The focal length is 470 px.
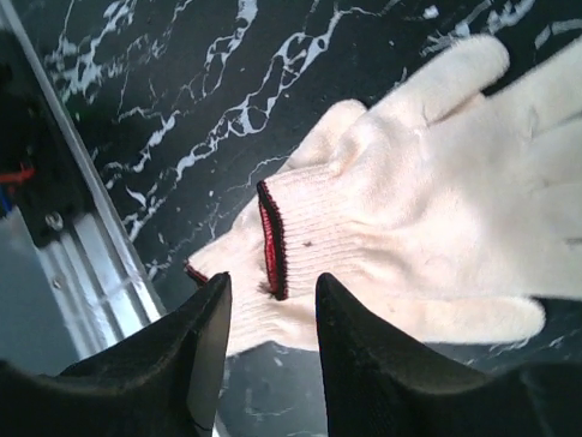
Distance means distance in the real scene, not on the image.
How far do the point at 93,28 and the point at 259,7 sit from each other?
0.156 metres

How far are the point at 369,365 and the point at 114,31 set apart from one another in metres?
0.371

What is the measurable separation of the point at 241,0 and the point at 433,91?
15.0 centimetres

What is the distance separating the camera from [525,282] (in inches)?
8.98

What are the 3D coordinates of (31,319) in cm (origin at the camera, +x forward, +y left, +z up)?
(40.0, 22.5, -8.8)

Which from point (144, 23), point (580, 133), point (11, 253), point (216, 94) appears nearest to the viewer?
point (580, 133)

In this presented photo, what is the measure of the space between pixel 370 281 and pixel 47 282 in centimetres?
28.6

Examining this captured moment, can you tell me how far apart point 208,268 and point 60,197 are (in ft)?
0.511

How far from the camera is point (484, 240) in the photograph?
235 millimetres

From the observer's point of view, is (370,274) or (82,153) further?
(82,153)

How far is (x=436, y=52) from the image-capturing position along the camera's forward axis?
26.2 cm

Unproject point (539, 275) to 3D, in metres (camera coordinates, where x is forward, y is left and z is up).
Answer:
(0.226, -0.119, -0.027)

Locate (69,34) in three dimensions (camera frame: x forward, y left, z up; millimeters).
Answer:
(390, 187, 155)

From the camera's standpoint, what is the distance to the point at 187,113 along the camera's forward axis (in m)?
0.335

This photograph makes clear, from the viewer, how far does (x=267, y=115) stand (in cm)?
30.7

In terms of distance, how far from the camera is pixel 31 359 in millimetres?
399

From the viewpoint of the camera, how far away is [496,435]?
0.114 feet

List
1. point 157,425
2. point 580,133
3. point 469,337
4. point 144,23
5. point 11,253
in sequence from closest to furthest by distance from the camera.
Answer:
point 157,425, point 580,133, point 469,337, point 144,23, point 11,253

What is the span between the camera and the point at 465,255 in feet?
0.782

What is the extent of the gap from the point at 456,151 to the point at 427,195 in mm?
26

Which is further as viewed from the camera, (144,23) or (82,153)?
(82,153)

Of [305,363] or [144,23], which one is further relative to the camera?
[144,23]

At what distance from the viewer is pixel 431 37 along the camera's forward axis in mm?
263
